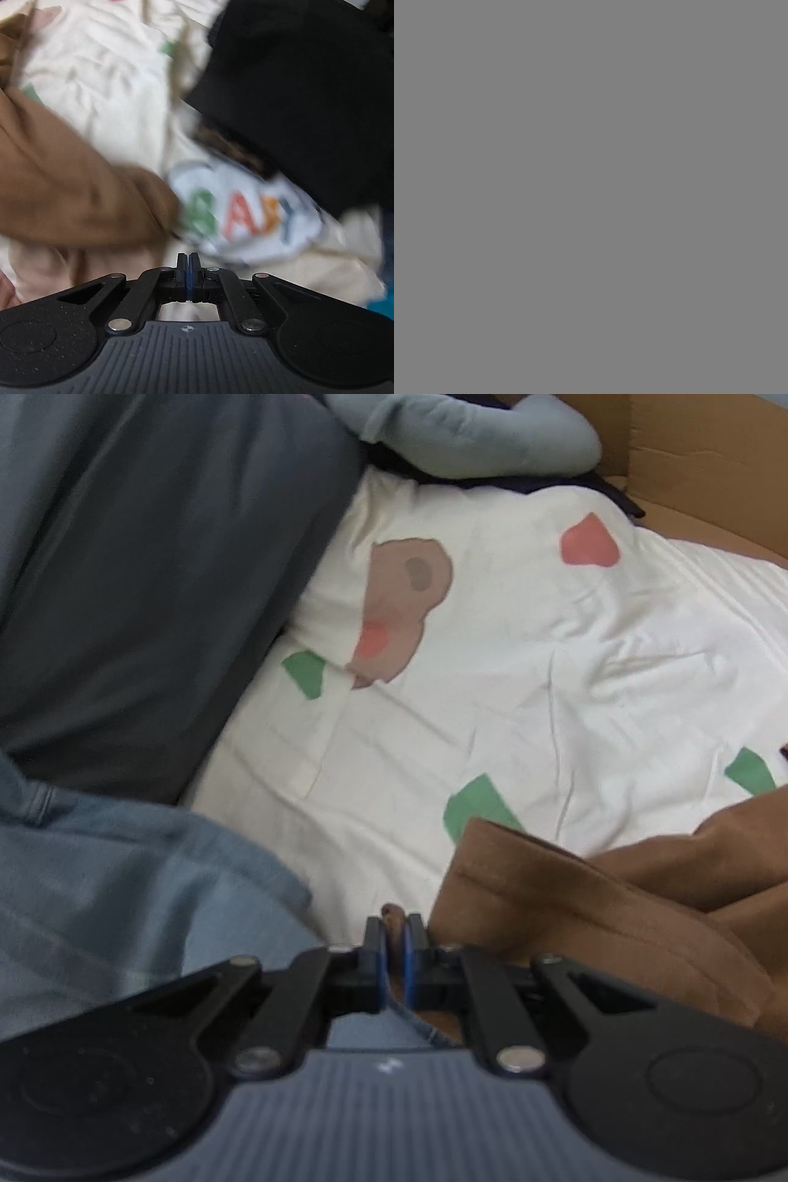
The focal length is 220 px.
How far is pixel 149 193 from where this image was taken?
0.20 m

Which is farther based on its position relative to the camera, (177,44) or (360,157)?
(177,44)

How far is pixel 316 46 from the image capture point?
0.18m

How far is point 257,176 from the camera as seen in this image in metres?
0.23

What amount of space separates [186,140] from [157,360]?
0.20 meters

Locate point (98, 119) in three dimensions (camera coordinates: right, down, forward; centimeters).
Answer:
(-10.6, -8.6, 22.7)

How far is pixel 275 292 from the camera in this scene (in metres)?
0.08

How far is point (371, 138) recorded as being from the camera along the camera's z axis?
19.7cm

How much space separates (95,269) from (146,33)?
0.31 metres

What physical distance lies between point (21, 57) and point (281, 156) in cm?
42.2

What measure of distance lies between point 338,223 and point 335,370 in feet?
0.77

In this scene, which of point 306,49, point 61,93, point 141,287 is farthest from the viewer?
point 61,93

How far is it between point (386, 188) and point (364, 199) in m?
0.04

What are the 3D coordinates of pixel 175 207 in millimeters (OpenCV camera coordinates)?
(-20, 9, 210)

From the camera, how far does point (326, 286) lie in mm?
213

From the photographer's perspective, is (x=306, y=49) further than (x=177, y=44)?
No

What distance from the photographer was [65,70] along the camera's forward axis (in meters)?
0.24

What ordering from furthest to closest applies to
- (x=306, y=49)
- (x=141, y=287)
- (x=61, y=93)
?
(x=61, y=93), (x=306, y=49), (x=141, y=287)

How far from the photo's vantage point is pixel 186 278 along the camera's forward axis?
0.341ft

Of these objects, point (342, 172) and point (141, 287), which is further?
point (342, 172)

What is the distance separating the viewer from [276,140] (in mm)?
198

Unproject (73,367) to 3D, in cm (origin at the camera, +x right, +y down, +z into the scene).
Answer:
(-2.8, 3.9, 3.7)

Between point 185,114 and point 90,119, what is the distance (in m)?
0.10
